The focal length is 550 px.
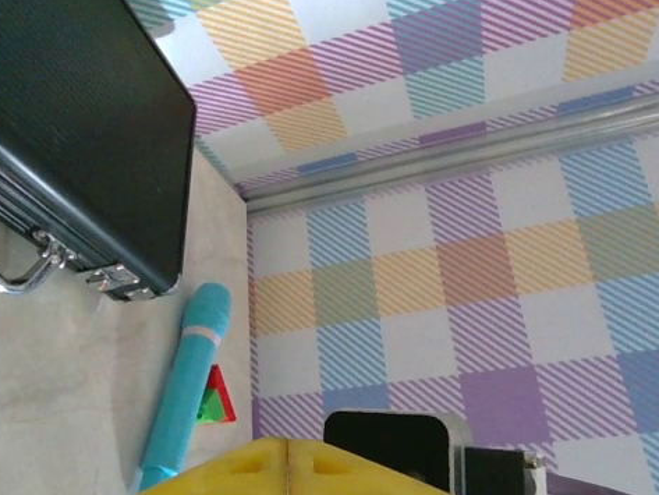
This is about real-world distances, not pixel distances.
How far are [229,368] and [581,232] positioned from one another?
0.468m

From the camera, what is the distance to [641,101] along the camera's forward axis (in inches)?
28.37

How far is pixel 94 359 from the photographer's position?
39.7cm

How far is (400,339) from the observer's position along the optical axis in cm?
72.2

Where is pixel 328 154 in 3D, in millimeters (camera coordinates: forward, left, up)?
(771, 3, 130)

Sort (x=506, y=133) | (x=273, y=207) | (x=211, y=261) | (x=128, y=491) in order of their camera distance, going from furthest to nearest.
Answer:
(x=273, y=207), (x=506, y=133), (x=211, y=261), (x=128, y=491)

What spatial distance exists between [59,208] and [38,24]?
0.108 meters

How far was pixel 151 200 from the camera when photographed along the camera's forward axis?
39.9cm

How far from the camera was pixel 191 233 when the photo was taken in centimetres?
60.1

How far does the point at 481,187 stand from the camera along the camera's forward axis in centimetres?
76.8

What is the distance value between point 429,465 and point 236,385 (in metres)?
0.507

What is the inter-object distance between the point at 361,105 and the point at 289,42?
0.460 feet

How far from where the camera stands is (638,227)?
69.6 centimetres

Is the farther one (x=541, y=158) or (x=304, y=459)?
(x=541, y=158)

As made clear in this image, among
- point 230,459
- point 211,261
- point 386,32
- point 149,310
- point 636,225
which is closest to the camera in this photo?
point 230,459

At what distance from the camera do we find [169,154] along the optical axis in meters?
0.440

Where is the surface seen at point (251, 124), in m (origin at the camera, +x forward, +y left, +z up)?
(0.689, 0.099, 0.154)

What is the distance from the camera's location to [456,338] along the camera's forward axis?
2.309 feet

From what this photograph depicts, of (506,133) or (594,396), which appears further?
(506,133)

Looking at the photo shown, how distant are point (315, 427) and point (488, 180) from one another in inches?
15.94

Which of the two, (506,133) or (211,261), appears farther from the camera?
(506,133)

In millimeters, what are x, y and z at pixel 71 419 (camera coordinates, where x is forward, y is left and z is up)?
(362, 179, -119)

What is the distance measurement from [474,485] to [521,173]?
26.06 inches
